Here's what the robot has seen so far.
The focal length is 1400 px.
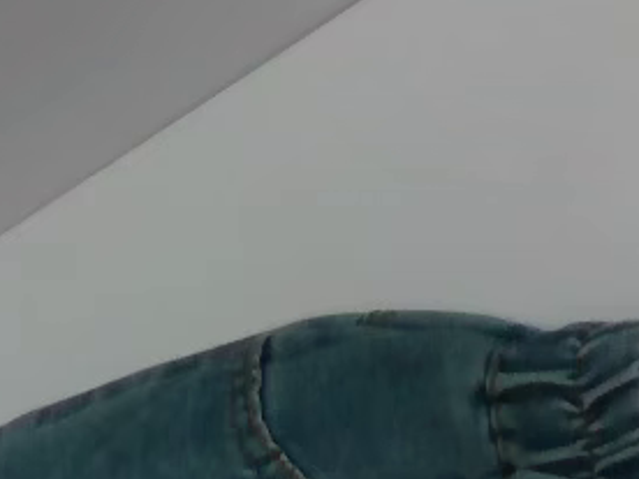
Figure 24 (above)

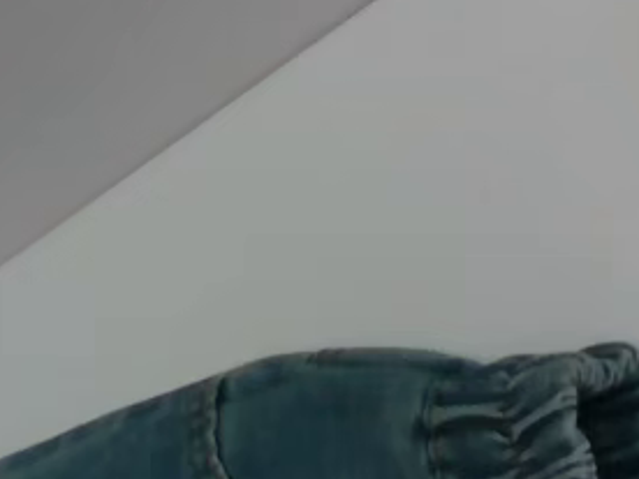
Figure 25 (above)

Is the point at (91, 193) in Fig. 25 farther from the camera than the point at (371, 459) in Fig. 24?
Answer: Yes
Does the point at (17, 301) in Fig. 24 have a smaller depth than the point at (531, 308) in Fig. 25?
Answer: No
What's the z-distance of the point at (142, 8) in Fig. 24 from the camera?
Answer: ~455 mm
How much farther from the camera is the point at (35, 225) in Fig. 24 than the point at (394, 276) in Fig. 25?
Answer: 117 mm
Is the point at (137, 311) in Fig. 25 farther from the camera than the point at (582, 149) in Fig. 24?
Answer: Yes
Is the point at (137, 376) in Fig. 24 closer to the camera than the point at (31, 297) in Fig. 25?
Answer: Yes
